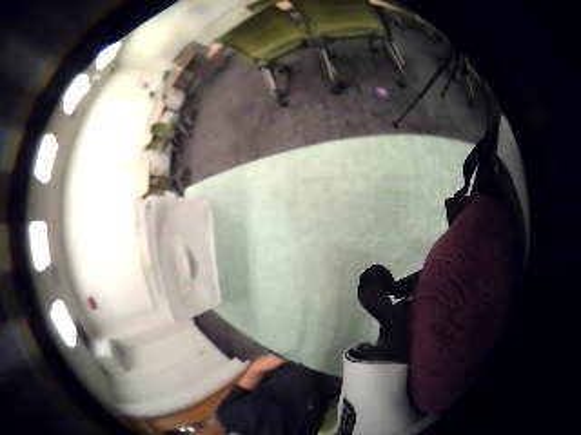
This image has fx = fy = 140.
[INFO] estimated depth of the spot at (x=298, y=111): 87.5 cm
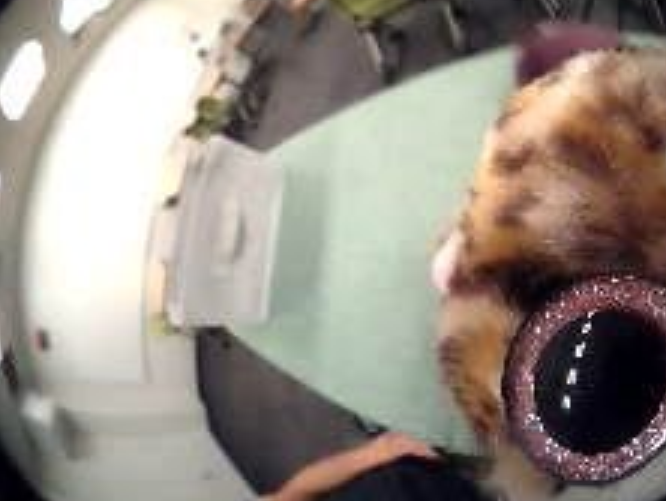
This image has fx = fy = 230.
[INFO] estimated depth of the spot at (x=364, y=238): 29.2 cm
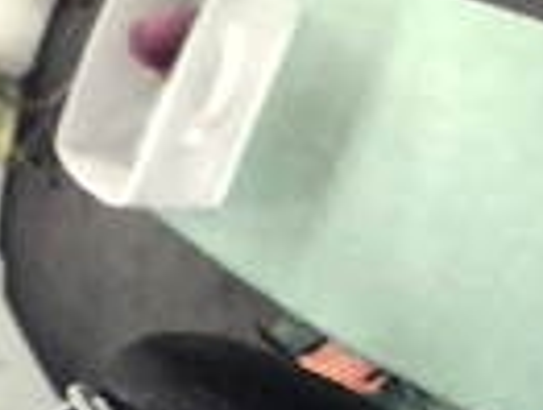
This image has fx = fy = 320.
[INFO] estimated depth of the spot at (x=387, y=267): 36.6 cm
